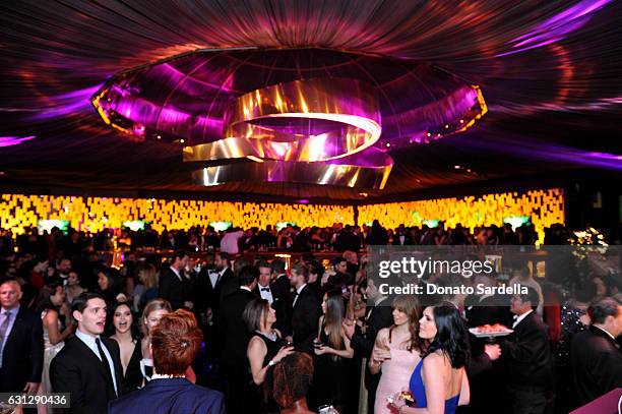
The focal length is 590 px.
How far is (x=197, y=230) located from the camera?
18.0 meters

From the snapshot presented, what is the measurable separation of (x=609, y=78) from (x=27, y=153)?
1057 cm

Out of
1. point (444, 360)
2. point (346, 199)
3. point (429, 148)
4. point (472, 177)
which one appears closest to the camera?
point (444, 360)

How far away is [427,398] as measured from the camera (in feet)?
9.62

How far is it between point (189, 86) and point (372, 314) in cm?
833

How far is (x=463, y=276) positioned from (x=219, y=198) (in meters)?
16.2

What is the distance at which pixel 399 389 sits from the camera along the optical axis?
157 inches

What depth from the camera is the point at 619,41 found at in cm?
542

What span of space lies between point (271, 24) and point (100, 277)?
3534 millimetres

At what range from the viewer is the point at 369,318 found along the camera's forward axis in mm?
4969

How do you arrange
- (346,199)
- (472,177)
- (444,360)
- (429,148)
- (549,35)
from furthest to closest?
(346,199)
(472,177)
(429,148)
(549,35)
(444,360)

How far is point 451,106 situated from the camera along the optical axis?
427 inches

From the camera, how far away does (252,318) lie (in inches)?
178

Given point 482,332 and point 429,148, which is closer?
point 482,332

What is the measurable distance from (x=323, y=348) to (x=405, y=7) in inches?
114

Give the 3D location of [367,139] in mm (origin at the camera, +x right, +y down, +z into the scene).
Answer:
(886, -1054, 9258)

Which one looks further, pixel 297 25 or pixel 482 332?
pixel 297 25

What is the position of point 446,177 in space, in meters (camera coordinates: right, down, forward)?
(3.95, -0.86, 17.14)

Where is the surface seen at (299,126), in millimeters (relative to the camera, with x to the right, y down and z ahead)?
(-278, -1910, 14016)

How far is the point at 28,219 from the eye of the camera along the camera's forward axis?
1859 centimetres

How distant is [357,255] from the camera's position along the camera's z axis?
35.5 feet

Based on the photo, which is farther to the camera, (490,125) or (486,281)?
(490,125)

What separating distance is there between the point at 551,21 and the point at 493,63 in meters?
1.41
